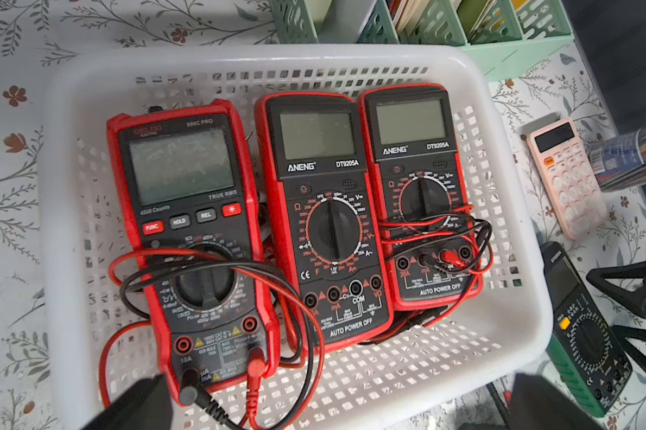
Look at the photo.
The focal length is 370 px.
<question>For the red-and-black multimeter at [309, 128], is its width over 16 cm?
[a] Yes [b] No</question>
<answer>[b] No</answer>
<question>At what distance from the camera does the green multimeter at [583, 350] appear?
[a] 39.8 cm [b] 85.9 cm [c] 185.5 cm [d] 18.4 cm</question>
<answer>[a] 39.8 cm</answer>
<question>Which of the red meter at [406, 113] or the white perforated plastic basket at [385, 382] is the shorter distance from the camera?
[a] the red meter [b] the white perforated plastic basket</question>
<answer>[b] the white perforated plastic basket</answer>
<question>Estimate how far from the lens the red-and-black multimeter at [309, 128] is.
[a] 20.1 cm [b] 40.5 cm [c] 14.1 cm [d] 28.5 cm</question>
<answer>[d] 28.5 cm</answer>
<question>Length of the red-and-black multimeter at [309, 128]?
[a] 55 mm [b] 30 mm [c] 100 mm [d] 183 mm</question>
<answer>[d] 183 mm</answer>
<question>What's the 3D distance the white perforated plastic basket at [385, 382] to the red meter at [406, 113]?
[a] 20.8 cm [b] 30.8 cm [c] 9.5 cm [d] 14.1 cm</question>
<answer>[a] 20.8 cm</answer>
